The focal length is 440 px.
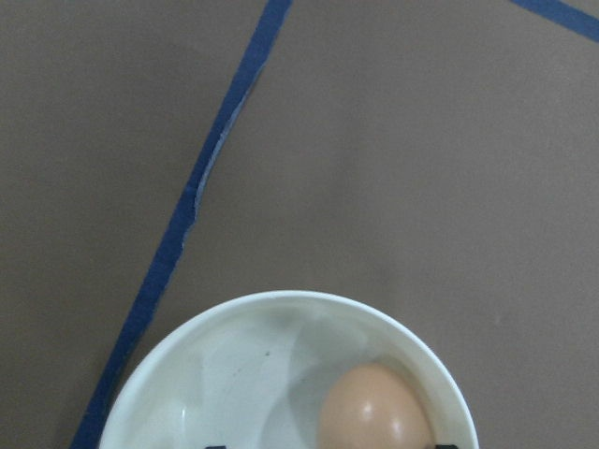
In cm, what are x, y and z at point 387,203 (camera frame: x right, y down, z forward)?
(3.8, -1.0, 19.0)

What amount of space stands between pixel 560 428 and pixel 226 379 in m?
0.148

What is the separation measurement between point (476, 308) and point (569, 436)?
0.071 m

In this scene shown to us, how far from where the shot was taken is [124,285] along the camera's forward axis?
183 mm

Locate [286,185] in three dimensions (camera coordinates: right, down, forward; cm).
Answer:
(-0.6, -1.8, 18.8)

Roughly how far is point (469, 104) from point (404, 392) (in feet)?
0.413

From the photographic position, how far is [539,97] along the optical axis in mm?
195

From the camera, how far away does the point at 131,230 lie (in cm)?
18.4

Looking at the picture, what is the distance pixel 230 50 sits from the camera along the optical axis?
0.188 m

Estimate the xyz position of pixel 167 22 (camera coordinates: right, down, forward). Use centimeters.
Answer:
(-5.7, -8.8, 18.7)

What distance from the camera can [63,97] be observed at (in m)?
0.184

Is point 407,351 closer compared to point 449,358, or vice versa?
point 407,351

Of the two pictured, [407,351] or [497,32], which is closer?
[407,351]

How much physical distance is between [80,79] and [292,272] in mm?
122

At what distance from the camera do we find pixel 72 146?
0.603ft

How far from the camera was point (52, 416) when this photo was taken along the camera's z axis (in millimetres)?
179

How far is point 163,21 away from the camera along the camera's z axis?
18.7 centimetres

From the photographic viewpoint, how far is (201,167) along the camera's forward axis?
0.611 ft

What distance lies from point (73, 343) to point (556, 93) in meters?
0.237

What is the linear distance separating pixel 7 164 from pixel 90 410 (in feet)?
0.357

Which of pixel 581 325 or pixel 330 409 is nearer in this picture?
pixel 330 409
